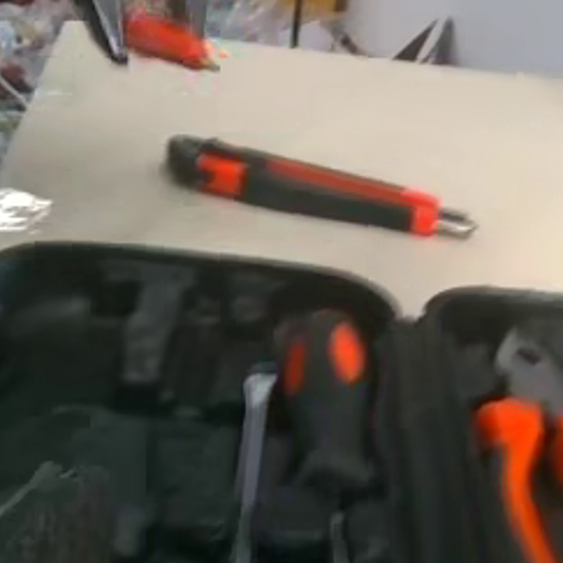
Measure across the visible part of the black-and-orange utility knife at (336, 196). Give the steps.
Actual size: about 15.5 cm
Edges: (167, 157), (472, 229)
Size in the image = sqrt((472 - 167)^2 + (229 - 157)^2) = 313 px
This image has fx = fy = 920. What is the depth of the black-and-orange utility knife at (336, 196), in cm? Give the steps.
Distance = focal length * actual size / size in the image = 920 * 15.5 / 313 = 45.6 cm
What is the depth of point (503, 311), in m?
0.341
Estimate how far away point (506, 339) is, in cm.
33.2
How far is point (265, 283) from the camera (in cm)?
33.1
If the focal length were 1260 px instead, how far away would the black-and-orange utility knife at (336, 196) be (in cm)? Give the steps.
Distance = focal length * actual size / size in the image = 1260 * 15.5 / 313 = 62.4 cm
